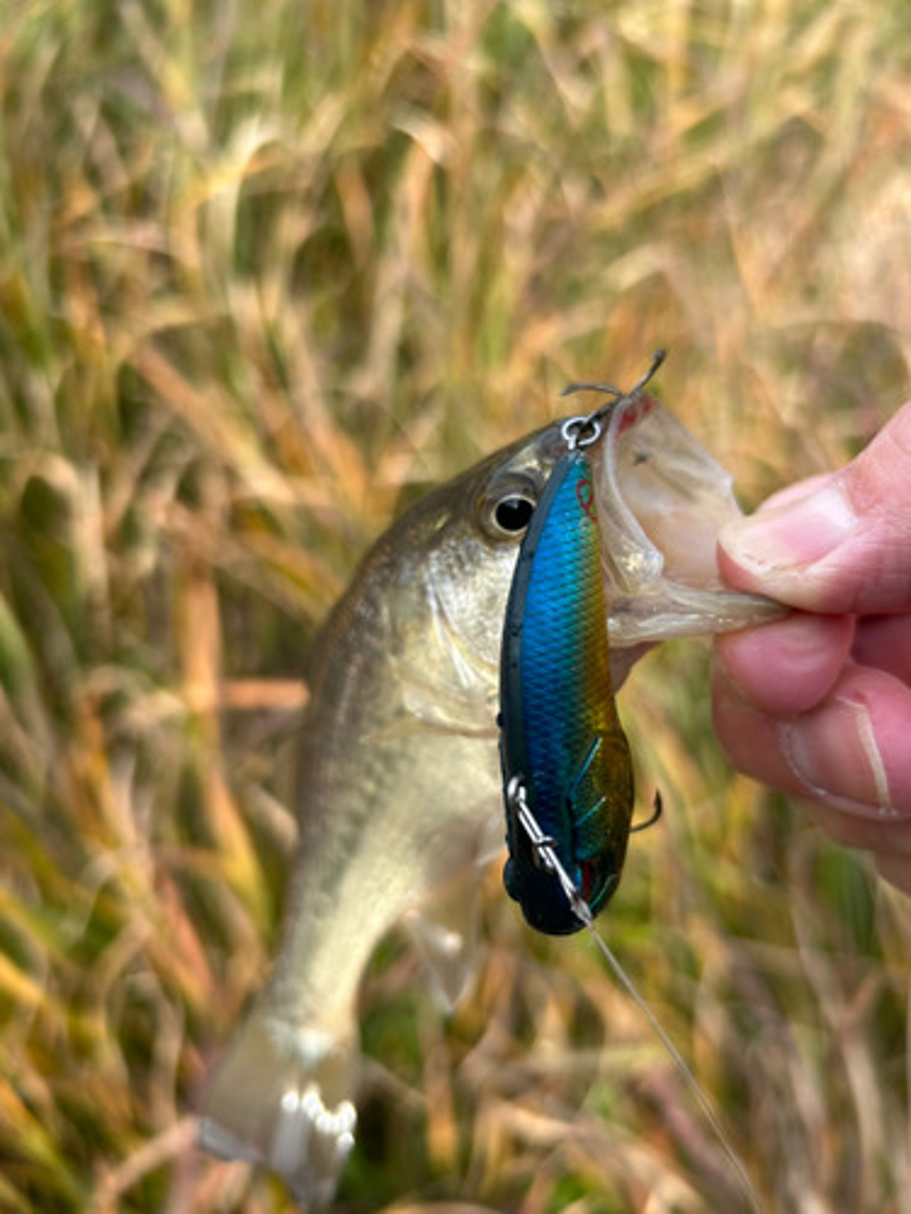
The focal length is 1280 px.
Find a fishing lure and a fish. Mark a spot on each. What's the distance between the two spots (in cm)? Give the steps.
Fishing lure: at (564, 702), depth ≈ 14.5 cm
Fish: at (440, 756), depth ≈ 19.6 cm
Offset in the image plane ≈ 1.9 cm
Depth offset = 19.6 - 14.5 = 5.1 cm
Distance = √(offset in the image plane² + depth offset²) = √(1.9² + 5.1²) = 5.4 cm
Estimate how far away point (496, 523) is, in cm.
18.3
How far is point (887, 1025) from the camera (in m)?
0.290
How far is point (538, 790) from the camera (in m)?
0.145
